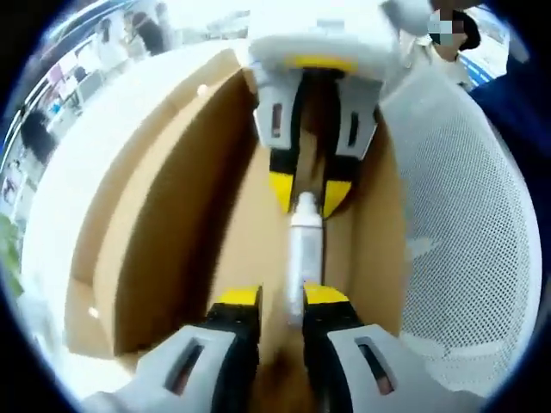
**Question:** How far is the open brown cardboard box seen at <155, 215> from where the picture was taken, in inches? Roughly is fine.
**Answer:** 4

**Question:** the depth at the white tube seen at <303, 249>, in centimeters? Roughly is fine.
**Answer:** 14

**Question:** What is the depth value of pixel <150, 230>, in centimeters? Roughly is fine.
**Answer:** 10

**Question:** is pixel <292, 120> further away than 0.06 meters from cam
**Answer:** yes

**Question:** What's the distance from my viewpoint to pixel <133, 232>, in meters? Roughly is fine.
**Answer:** 0.08

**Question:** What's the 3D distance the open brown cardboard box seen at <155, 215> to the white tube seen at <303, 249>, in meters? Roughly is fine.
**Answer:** 0.11

